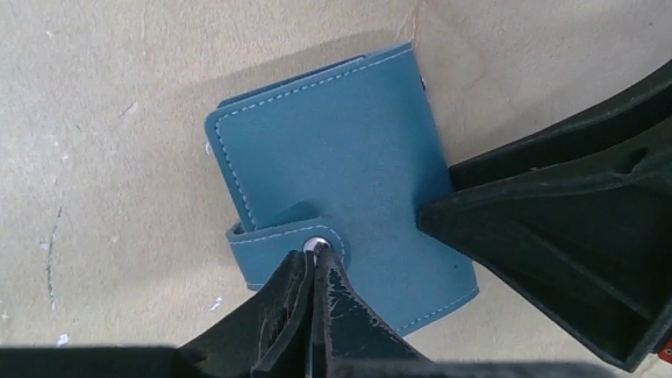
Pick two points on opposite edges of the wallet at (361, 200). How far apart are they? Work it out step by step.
Real size ≈ 8.3 cm
Edge pixels: (228, 239), (448, 176)
Size in pixels = √((448 − 228)² + (239 − 176)²) = 229 px
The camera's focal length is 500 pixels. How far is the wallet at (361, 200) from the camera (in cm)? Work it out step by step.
Distance from the camera = focal length × real size / size in pixels = 500 × 8.3 / 229 = 18.1 cm
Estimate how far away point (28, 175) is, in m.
0.164
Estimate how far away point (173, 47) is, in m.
0.168
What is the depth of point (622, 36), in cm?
21.2
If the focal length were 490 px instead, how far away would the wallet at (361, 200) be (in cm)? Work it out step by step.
Distance from the camera = focal length × real size / size in pixels = 490 × 8.3 / 229 = 17.8 cm
